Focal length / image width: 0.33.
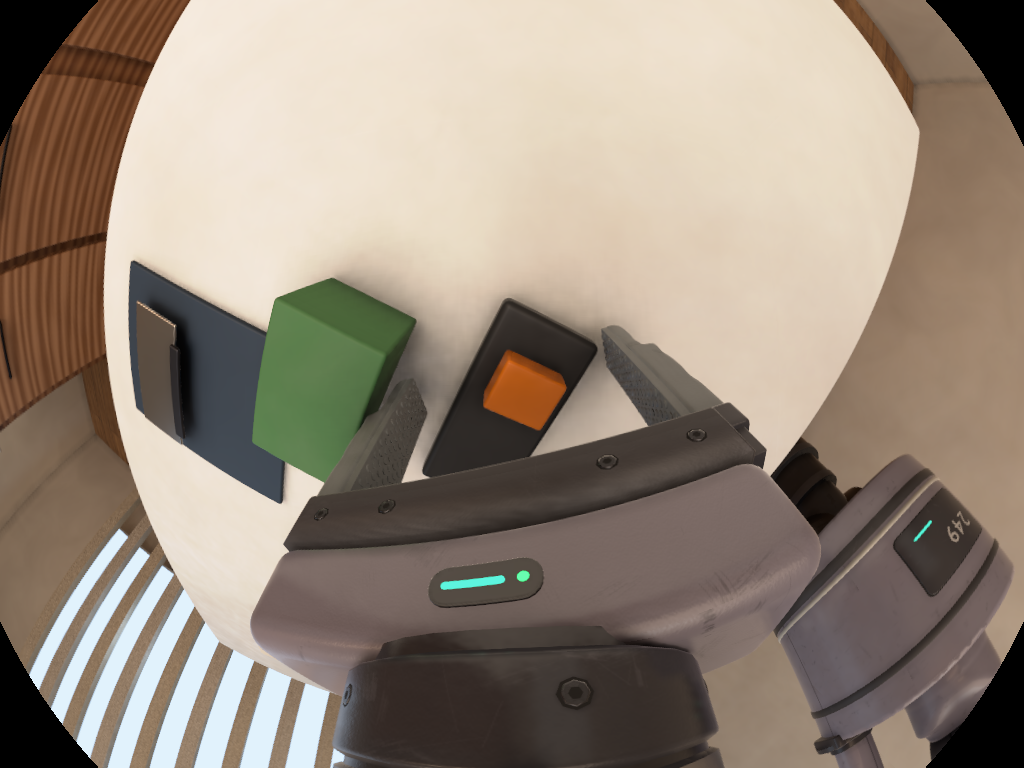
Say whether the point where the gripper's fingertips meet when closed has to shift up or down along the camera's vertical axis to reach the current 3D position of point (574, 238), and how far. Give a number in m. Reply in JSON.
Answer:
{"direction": "up", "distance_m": 0.073}

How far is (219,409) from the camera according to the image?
20.1 centimetres

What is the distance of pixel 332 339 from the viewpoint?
0.13 m

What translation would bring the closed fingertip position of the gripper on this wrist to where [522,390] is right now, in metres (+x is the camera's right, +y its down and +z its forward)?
(0.006, 0.010, -0.013)

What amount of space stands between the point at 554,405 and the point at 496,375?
0.03m

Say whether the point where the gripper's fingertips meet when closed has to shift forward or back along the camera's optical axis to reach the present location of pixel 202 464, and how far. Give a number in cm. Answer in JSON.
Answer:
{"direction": "forward", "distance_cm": 4.7}

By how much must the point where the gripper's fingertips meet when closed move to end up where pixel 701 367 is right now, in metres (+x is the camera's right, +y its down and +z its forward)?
(0.130, -0.005, 0.022)

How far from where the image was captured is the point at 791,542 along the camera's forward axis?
0.114ft

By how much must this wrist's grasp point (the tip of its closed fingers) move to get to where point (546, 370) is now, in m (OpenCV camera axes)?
(0.019, -0.001, -0.005)

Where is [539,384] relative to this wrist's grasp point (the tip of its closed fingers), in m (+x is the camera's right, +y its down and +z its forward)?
(0.015, 0.007, -0.014)

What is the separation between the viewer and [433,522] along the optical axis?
0.06 metres

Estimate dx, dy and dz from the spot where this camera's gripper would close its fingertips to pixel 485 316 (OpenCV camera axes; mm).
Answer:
(-14, -32, 4)

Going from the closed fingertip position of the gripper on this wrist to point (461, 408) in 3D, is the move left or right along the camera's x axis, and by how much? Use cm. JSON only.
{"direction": "left", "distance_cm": 2.9}

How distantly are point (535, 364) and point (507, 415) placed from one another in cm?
3.1

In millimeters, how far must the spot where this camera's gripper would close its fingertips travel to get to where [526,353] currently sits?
14

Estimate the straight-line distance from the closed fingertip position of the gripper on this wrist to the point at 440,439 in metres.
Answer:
0.06

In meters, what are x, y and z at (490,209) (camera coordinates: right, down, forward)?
(-0.011, -0.092, 0.164)

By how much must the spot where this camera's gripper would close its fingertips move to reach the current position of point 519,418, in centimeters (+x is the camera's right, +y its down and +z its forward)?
(0.5, 2.5, -0.6)

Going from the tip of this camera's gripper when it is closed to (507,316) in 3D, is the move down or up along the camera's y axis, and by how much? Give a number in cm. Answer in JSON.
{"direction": "up", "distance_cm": 2.9}

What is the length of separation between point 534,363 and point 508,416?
1.24 inches
